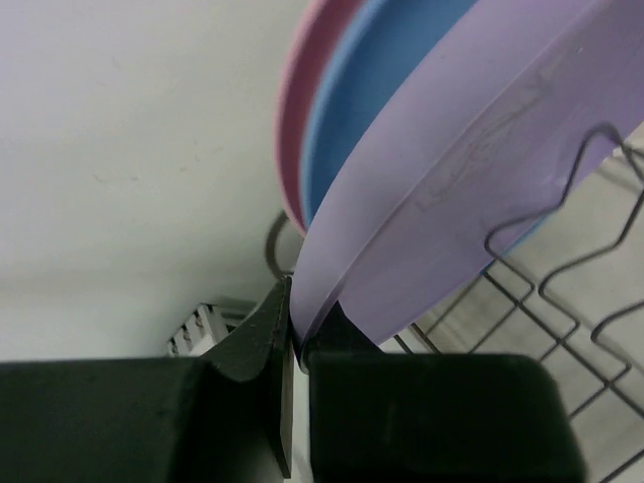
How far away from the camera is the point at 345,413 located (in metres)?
0.031

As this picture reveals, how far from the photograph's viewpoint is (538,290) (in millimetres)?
274

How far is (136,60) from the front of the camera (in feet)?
1.009

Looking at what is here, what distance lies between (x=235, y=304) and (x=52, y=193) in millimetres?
288

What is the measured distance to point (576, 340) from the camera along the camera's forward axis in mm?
254

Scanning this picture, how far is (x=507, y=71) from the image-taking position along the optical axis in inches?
2.51

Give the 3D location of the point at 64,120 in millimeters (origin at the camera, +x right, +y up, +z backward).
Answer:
(-206, 97, -316)

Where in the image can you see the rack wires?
(543, 288)

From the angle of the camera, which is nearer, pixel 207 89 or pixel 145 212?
pixel 207 89

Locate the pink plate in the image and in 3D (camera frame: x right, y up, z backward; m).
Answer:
(294, 110), at (-0.012, 0.056, -0.168)

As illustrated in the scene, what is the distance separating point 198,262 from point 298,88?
1.227 feet

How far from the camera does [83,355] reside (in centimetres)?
52.8

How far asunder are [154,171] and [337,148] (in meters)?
0.280

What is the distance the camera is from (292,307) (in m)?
0.105

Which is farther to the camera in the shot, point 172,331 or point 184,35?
point 172,331

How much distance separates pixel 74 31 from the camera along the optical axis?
277 mm

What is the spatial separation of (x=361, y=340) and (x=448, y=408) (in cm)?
5.8

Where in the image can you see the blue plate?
(372,89)

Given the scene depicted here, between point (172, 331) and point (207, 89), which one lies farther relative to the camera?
point (172, 331)

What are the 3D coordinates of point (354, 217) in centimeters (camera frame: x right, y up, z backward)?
(0.7, 0.5, -8.3)

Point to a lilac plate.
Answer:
[474, 170]
